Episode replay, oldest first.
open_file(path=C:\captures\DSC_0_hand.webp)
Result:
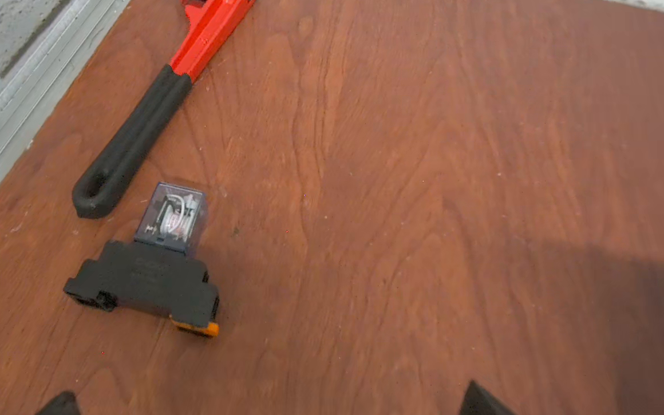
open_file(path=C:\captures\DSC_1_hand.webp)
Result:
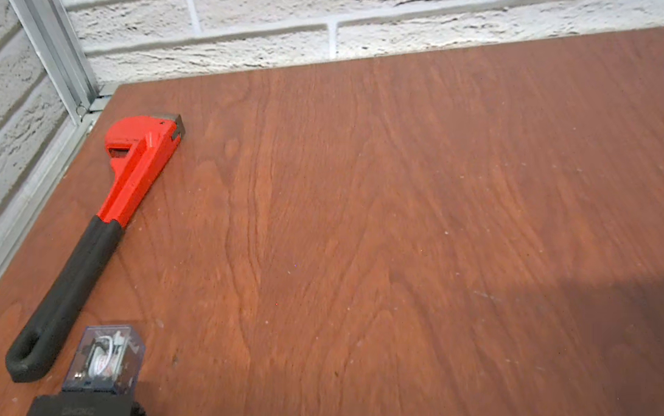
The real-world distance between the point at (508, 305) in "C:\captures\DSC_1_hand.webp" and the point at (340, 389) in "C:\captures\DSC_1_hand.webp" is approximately 99 mm.
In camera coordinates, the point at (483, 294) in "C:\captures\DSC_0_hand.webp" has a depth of 231 mm.
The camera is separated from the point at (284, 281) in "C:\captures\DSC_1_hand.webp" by 244 mm.
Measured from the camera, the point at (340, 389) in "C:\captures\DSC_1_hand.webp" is 197 mm away.
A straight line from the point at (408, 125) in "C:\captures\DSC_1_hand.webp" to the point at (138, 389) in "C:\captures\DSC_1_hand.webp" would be 264 mm long.
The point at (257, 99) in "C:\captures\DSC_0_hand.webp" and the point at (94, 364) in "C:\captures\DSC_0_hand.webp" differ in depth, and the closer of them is the point at (94, 364) in "C:\captures\DSC_0_hand.webp".
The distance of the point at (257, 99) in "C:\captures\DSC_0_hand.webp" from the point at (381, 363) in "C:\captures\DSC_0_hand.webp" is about 177 mm.
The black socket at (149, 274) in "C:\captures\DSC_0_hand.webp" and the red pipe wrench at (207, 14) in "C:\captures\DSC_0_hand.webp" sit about 195 mm from each other.
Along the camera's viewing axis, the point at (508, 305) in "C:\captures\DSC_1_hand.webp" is 230 mm out.
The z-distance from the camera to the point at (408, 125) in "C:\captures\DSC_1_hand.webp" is 347 mm.
